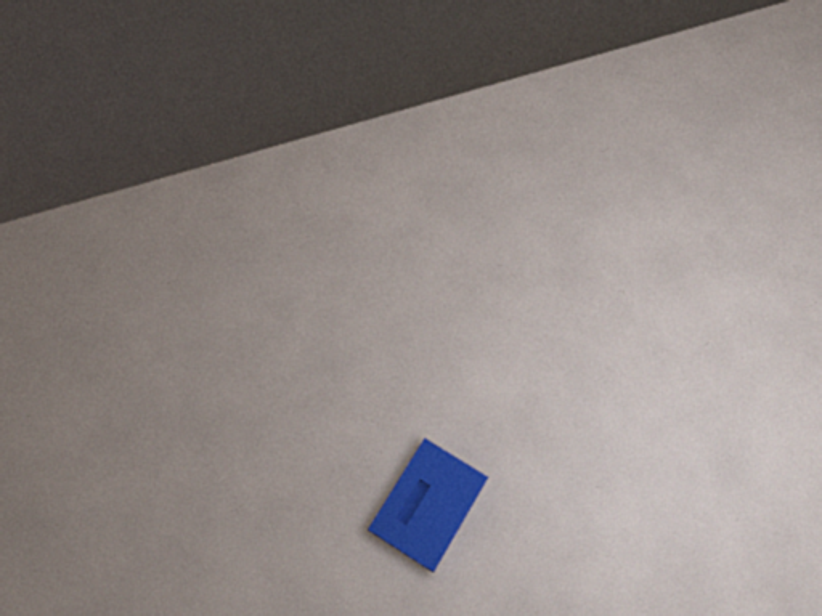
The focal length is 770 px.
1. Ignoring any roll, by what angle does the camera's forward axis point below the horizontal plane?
68°
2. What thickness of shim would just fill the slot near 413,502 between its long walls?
0.4 in
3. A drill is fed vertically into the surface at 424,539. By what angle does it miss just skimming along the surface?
90°
